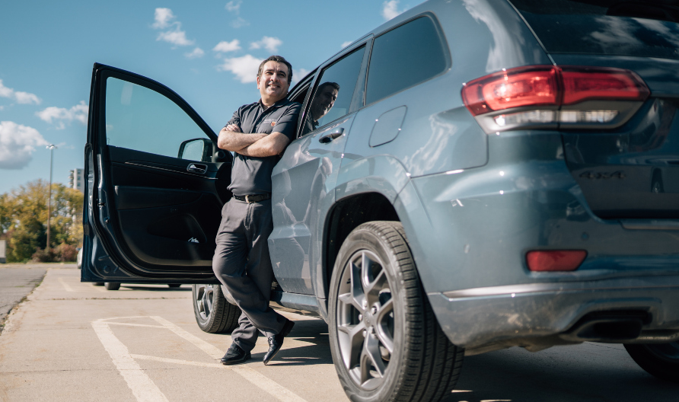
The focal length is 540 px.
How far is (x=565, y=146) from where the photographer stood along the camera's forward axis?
1.86 metres

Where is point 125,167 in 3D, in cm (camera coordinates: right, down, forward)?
(-168, -26, 423)

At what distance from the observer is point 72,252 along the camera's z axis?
172 ft

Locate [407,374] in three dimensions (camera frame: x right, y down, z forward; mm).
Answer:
(267, 681, 2145)

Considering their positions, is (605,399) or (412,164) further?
(605,399)

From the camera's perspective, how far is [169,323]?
231 inches

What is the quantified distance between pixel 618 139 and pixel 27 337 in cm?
484

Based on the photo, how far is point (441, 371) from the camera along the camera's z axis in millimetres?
2185

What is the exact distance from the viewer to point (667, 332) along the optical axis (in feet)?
6.54

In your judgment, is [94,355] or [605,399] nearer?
[605,399]

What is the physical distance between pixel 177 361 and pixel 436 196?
252 centimetres

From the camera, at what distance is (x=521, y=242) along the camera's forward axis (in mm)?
1807

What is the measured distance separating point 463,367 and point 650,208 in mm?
2024

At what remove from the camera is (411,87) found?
2401 mm

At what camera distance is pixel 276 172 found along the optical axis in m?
3.62

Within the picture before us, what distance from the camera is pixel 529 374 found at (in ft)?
11.0

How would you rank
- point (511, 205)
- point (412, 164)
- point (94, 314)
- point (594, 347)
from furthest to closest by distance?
point (94, 314), point (594, 347), point (412, 164), point (511, 205)

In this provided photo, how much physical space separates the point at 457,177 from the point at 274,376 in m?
1.94

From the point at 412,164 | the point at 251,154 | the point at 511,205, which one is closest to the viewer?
the point at 511,205

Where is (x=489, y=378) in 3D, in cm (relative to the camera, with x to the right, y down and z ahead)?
(90, 106, 327)

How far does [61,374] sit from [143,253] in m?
1.08

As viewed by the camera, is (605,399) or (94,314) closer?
(605,399)

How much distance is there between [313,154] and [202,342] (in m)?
2.30
